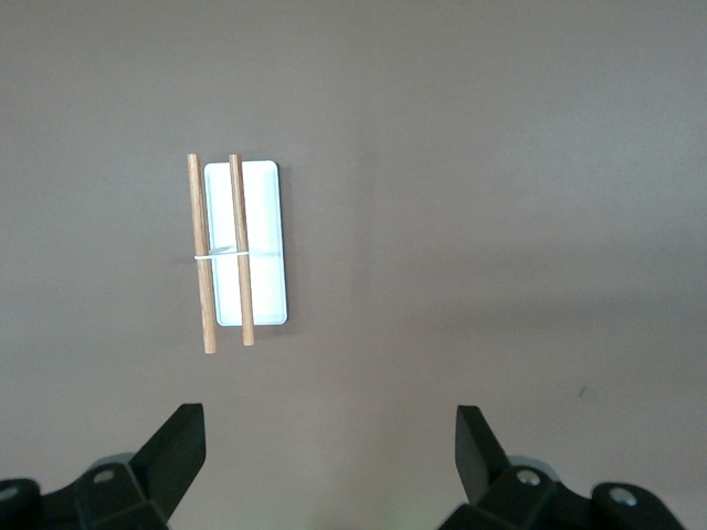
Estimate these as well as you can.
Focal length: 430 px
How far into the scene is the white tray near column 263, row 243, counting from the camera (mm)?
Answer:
635 mm
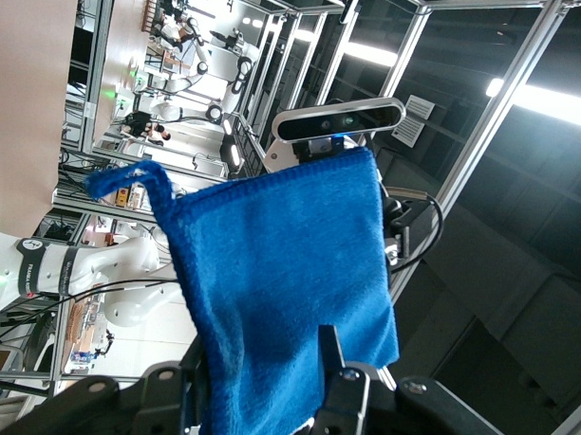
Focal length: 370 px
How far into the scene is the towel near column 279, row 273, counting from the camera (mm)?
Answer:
161 mm
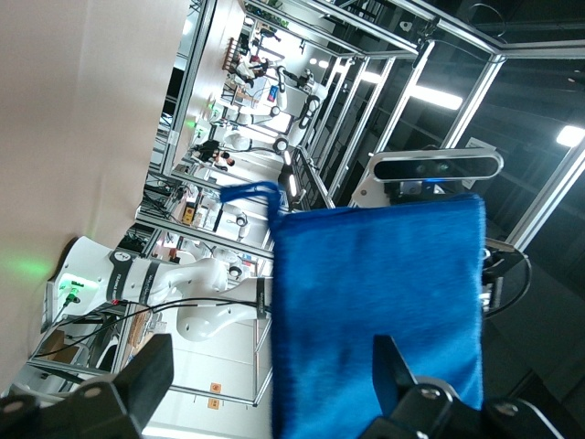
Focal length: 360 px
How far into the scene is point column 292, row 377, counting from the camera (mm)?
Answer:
181 mm
